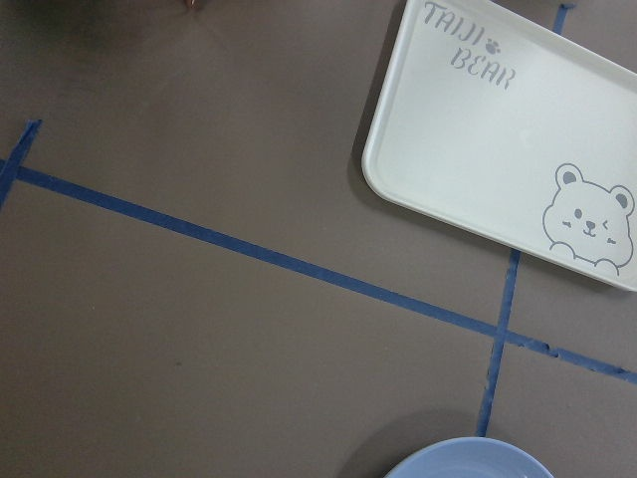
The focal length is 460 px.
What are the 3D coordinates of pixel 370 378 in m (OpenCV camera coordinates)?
(0.041, 0.108, 0.363)

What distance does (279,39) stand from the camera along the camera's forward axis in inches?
15.26

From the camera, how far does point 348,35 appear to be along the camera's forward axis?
40.4 cm

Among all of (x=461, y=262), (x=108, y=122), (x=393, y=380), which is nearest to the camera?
(x=108, y=122)

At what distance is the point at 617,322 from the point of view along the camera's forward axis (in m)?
0.430

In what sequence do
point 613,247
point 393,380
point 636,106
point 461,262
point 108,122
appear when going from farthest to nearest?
point 636,106 > point 613,247 > point 461,262 > point 393,380 > point 108,122

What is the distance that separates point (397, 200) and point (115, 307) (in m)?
0.230

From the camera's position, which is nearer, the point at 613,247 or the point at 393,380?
the point at 393,380

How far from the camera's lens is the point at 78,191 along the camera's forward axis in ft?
1.083

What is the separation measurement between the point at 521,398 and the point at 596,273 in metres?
0.140

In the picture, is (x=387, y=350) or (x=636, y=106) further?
(x=636, y=106)

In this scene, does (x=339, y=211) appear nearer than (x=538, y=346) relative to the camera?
Yes

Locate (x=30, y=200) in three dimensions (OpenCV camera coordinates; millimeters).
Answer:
(-201, -29, 322)

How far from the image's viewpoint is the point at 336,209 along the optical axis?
37.7cm

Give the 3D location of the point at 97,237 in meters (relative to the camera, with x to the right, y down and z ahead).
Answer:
(-0.158, -0.003, 0.329)

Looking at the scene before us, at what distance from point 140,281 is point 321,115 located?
0.195 m

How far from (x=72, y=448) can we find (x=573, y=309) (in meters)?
0.418

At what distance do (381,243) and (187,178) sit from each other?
16.2 centimetres

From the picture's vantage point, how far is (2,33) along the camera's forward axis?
334 mm

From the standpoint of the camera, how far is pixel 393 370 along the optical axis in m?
0.369

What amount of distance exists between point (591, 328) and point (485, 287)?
0.375ft

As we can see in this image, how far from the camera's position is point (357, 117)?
39.5 centimetres

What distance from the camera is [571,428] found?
401mm
